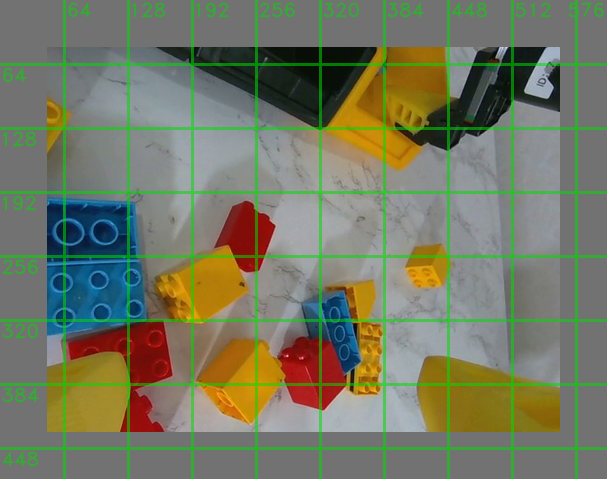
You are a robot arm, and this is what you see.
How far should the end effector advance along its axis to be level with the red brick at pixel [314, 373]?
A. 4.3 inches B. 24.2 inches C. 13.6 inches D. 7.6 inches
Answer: A.
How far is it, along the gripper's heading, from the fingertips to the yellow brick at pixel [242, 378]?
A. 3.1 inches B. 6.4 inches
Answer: A.
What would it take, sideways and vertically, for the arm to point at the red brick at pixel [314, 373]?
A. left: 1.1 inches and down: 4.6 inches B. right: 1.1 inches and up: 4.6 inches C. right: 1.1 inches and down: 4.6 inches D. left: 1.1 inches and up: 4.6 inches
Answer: C.
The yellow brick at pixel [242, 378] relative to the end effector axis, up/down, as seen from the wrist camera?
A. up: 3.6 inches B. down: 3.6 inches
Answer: B.
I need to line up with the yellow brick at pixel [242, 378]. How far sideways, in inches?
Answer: left: 0.7 inches
